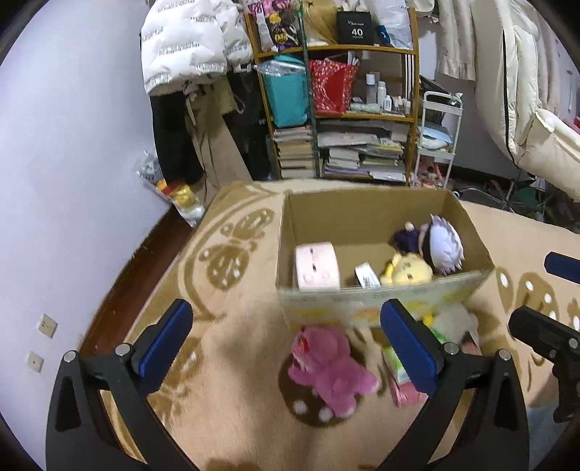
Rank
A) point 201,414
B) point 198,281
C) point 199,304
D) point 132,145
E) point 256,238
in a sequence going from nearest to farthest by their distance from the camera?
point 201,414
point 199,304
point 198,281
point 256,238
point 132,145

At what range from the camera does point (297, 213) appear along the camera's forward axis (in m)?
0.311

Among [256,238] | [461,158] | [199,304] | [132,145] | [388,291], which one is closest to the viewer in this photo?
[388,291]

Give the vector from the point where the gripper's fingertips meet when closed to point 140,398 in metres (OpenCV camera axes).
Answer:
(-0.042, 0.012, -0.089)

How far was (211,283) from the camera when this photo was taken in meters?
0.363

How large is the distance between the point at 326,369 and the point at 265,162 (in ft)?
3.608

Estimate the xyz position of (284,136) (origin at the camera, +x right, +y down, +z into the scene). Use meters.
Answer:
(-0.012, -0.460, 0.968)

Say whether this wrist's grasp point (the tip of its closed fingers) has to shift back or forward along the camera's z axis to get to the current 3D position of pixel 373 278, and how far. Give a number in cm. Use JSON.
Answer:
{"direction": "forward", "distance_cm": 10.6}

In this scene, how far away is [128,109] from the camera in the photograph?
0.743 m

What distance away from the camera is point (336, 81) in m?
0.760

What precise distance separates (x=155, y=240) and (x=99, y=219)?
38.1 cm

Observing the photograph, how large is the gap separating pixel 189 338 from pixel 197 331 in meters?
0.018

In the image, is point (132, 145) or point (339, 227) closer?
point (339, 227)

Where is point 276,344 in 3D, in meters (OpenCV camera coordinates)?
(-0.013, 0.140, 0.267)

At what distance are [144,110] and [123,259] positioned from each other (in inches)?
30.36

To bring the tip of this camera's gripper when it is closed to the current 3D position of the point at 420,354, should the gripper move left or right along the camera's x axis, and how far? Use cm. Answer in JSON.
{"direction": "right", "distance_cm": 5.2}

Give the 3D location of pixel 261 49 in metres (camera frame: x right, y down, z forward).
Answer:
(-0.107, -0.803, 0.707)

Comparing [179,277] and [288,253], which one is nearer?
[288,253]

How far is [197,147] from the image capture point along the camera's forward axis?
0.915 meters

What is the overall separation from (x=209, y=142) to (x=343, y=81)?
2.176ft

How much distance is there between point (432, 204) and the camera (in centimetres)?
27.9

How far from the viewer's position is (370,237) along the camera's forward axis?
0.338 meters

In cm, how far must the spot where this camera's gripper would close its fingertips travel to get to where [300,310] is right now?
9.7

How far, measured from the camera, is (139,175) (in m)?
0.859

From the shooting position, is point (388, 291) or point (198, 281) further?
point (198, 281)

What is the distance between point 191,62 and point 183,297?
677 mm

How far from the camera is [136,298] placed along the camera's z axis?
0.909 metres
